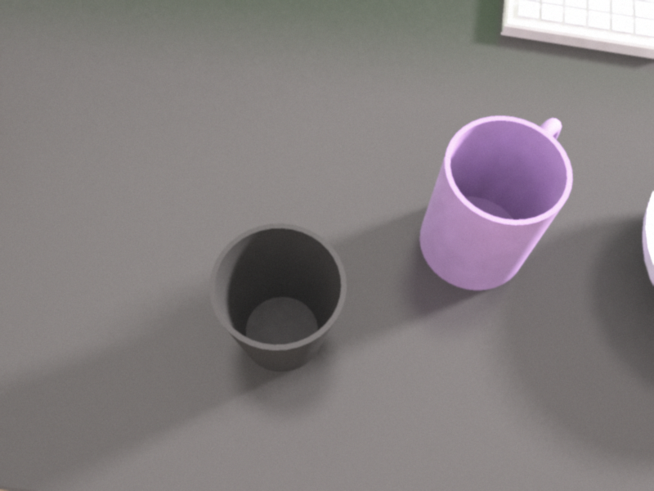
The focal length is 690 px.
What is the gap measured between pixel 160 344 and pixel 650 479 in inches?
12.42

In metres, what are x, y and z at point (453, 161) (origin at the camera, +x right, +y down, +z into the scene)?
(0.080, -0.053, 0.440)

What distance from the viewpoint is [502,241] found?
40.7 centimetres

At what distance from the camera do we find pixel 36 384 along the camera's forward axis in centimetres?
43.5

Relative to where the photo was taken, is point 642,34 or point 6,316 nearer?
point 6,316

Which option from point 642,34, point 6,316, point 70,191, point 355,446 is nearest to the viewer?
point 355,446

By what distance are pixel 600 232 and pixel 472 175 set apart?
10.6 cm

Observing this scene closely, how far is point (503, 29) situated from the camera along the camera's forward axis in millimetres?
569

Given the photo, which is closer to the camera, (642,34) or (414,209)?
(414,209)

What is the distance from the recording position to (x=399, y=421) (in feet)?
1.419

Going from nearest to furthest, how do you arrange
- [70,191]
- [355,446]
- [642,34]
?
[355,446]
[70,191]
[642,34]

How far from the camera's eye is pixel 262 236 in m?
0.402

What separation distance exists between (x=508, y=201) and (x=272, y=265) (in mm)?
176

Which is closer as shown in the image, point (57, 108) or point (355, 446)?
point (355, 446)

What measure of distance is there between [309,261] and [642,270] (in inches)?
9.46

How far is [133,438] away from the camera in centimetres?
42.3

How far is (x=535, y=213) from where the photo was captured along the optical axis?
45.9cm

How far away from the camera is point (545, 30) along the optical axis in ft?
1.841

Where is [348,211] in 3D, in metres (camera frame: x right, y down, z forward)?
(0.016, -0.024, 0.497)

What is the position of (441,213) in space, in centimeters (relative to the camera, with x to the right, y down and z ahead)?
(7.0, -1.9, 42.4)

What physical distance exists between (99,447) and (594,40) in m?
0.477

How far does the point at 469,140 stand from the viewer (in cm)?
43.0

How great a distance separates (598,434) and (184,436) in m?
0.257
